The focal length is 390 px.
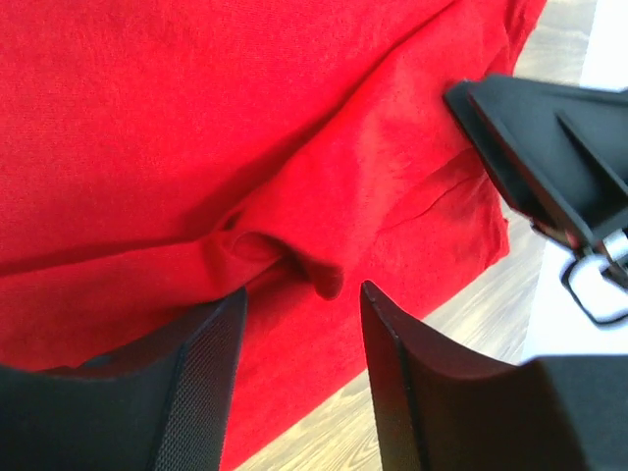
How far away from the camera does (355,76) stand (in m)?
0.16

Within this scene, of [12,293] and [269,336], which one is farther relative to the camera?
[269,336]

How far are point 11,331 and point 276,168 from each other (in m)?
0.09

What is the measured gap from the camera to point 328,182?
146mm

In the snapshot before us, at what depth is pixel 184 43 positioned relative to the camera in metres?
0.11

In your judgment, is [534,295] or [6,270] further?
[534,295]

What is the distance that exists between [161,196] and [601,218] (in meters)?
0.17

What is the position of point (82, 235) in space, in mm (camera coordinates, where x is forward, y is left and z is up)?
(104, 64, 1)

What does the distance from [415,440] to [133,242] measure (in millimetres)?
93

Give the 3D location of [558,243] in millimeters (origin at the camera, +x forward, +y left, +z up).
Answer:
(195, -124, -2)

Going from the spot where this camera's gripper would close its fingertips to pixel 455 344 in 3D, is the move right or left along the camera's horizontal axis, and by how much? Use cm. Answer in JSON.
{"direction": "right", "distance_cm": 3.7}

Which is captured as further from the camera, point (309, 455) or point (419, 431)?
point (309, 455)

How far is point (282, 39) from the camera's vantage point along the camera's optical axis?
130 mm

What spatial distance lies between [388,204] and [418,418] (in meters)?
0.12

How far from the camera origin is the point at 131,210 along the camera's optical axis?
111 millimetres

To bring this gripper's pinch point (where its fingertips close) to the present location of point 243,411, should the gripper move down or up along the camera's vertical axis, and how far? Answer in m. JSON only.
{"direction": "down", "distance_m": 0.052}

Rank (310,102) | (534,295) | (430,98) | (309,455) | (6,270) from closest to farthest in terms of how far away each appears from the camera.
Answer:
(6,270) → (310,102) → (430,98) → (309,455) → (534,295)

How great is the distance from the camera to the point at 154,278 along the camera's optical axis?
0.375 feet

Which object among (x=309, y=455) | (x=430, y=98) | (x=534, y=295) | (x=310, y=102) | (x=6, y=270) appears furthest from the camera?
(x=534, y=295)

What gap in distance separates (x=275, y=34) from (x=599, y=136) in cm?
13.8

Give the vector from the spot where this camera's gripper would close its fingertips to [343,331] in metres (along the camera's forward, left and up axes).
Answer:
(0.037, -0.020, -0.025)

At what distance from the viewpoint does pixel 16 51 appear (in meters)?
0.08

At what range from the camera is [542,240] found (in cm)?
45.0

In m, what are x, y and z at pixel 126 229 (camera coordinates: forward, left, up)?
(0.112, 0.056, 0.003)

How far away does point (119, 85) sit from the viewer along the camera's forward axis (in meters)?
0.10

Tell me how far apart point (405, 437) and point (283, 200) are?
8.3 cm

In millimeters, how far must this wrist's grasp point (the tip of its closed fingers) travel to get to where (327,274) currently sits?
12
